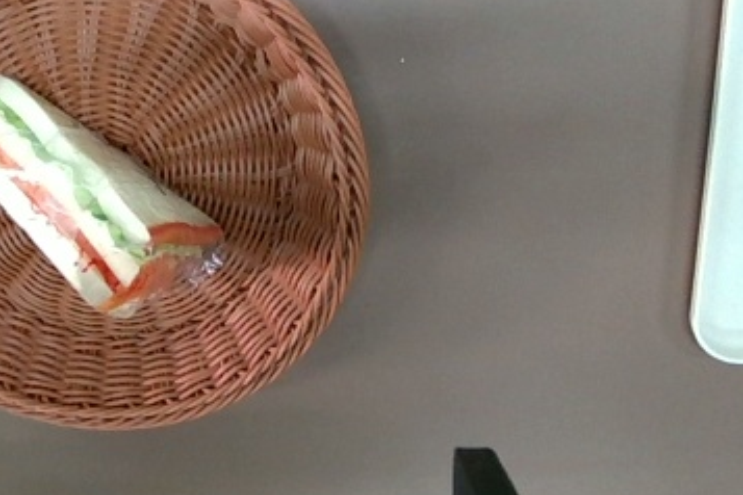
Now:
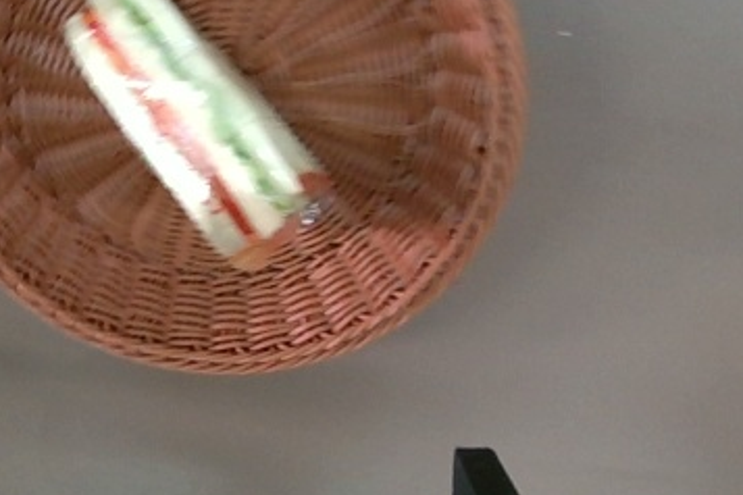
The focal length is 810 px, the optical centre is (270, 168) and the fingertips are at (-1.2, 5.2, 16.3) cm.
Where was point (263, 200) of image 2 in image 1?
[122, 252]
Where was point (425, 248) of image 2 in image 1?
[312, 275]
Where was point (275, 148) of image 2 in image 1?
[130, 205]
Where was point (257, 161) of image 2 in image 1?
[113, 219]
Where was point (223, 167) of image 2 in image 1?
[87, 229]
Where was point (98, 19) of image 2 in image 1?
out of view
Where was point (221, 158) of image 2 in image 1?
[84, 222]
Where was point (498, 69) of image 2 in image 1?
[330, 102]
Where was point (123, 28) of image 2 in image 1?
[0, 126]
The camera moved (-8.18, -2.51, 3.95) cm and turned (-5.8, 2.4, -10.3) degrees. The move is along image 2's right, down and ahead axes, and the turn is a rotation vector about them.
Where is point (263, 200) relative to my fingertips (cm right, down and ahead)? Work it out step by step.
Same point in image 1: (122, 252)
Lens distortion: small
Without the rotation = (122, 252) rotated by (5.8, -2.4, 10.3) degrees = (82, 140)
Parallax in x = 82 - 263 = -181 px
Pixels from centre = 82 - 270 = -188 px
Depth = (focal length * move right - pixels from centre * move ahead) / parallax = (810 * (-8.18) - (-188) * 3.95) / (-181) = (-6625.8 - (-742.6)) / (-181) = -5883.2 / (-181) = 32.5 cm
Right of the camera = (x - centre x) * depth / focal length = (263 - 270) * 32.5 / 810 = -0.3 cm
Down from the camera = (y - centre y) * depth / focal length = (200 - 168) * 32.5 / 810 = 1.3 cm
Offset = (right, down, depth) - fingertips = (-0.3, 1.3, 32.5) - (-1.2, 5.2, 16.3) = (0.9, -3.9, 16.2) cm
Between the fingers? no
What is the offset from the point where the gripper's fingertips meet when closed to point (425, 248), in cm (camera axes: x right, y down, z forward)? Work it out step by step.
Same point in image 1: (312, 275)
Lens distortion: small
Without the rotation = (312, 275) rotated by (5.8, -2.4, 10.3) degrees = (266, 195)
Parallax in x = 266 - 425 = -159 px
Pixels from centre = 266 - 270 = -4 px
Depth = (focal length * move right - pixels from centre * move ahead) / parallax = (810 * (-8.18) - (-4) * 3.95) / (-159) = (-6625.8 - (-15.8)) / (-159) = -6610 / (-159) = 41.6 cm
Right of the camera = (x - centre x) * depth / focal length = (425 - 270) * 41.6 / 810 = 8.0 cm
Down from the camera = (y - centre y) * depth / focal length = (248 - 168) * 41.6 / 810 = 4.1 cm
Offset = (right, down, depth) - fingertips = (8.0, 4.1, 41.6) - (-1.2, 5.2, 16.3) = (9.2, -1.1, 25.3) cm
Between the fingers? no
